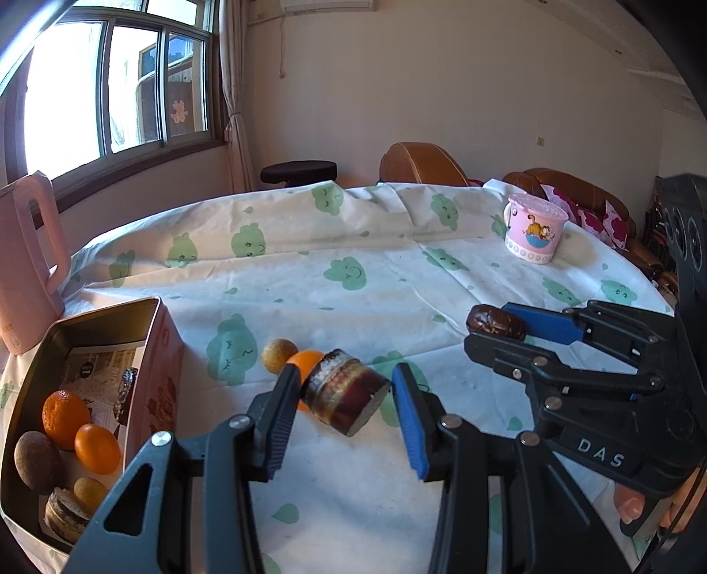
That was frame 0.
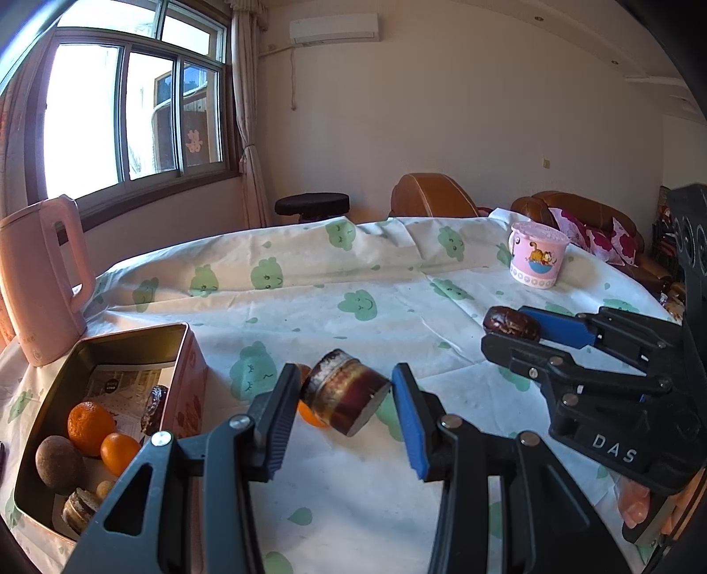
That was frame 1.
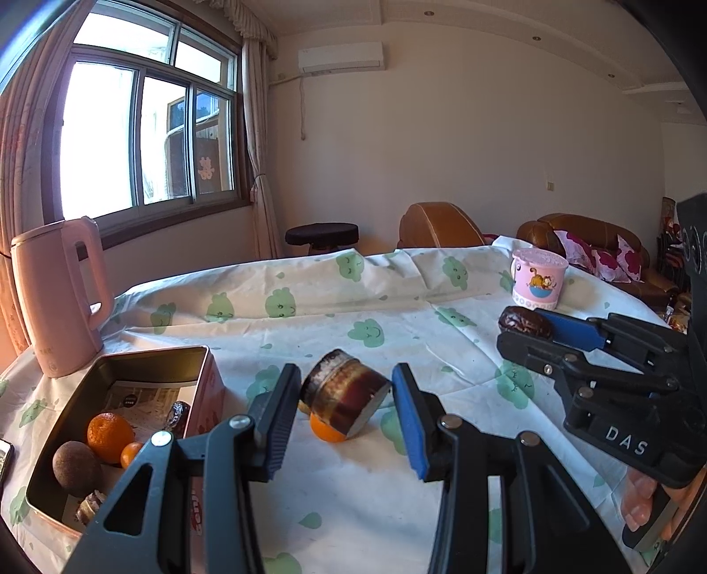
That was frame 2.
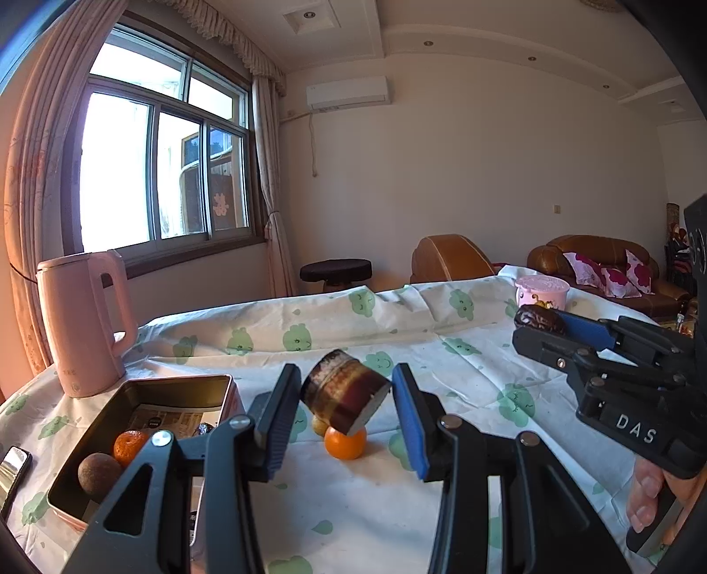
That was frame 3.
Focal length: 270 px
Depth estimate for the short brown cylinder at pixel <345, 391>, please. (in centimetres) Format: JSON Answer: {"result_cm": 10.5}
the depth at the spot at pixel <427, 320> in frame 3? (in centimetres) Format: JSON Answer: {"result_cm": 42.4}
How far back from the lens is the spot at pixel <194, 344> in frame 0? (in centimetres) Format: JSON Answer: {"result_cm": 20.0}
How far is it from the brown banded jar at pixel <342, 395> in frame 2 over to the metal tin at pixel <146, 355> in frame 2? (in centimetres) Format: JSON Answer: {"result_cm": 23.2}
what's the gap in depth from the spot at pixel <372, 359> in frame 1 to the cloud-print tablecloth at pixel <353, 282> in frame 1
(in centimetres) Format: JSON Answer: {"result_cm": 12.6}
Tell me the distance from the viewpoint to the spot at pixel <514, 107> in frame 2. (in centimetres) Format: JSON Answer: {"result_cm": 172.5}
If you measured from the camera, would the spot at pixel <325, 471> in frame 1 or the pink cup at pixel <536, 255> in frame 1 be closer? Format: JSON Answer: {"result": "spot at pixel <325, 471> in frame 1"}
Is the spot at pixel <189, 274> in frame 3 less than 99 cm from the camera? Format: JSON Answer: {"result": false}
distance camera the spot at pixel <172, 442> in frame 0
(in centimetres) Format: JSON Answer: {"result_cm": 6.1}
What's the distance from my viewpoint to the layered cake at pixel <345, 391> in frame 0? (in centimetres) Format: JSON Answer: {"result_cm": 10.5}
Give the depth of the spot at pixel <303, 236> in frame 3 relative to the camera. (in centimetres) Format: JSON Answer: {"result_cm": 258.9}
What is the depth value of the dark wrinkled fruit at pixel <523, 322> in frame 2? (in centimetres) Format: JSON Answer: {"result_cm": 12.9}
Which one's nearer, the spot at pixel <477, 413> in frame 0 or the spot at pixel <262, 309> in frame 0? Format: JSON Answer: {"result": "spot at pixel <477, 413> in frame 0"}
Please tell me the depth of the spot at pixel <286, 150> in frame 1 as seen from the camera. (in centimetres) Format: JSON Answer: {"result_cm": 216.9}
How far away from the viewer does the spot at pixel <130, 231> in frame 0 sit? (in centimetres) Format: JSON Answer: {"result_cm": 28.7}
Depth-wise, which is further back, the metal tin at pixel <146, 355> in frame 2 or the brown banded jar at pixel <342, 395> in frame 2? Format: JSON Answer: {"result": "metal tin"}
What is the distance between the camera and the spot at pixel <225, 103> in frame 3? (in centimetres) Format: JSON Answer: {"result_cm": 180.4}
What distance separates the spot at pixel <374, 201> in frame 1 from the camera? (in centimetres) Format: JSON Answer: {"result_cm": 235.9}
